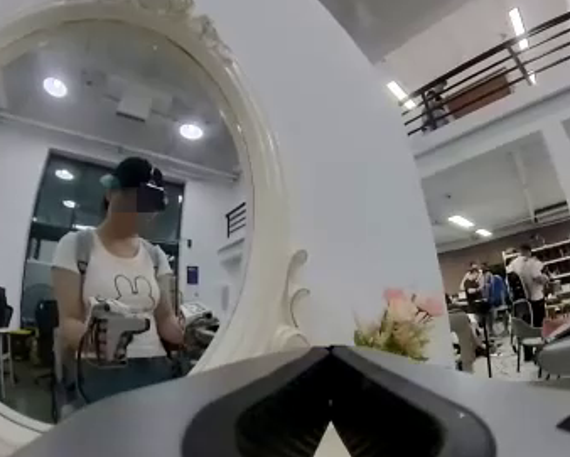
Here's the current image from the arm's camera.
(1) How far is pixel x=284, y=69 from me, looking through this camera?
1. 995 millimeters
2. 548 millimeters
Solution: 2.
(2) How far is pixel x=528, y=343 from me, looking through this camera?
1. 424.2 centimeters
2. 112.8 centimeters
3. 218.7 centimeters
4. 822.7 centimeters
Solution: 3.
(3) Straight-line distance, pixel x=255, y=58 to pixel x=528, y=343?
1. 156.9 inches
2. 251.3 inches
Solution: 1.
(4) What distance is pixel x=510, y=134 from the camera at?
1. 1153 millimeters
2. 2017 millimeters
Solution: 2.
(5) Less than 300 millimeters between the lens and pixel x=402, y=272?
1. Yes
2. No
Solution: 2.
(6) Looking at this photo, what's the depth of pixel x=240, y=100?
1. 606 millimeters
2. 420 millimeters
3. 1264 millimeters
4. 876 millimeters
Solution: 2.
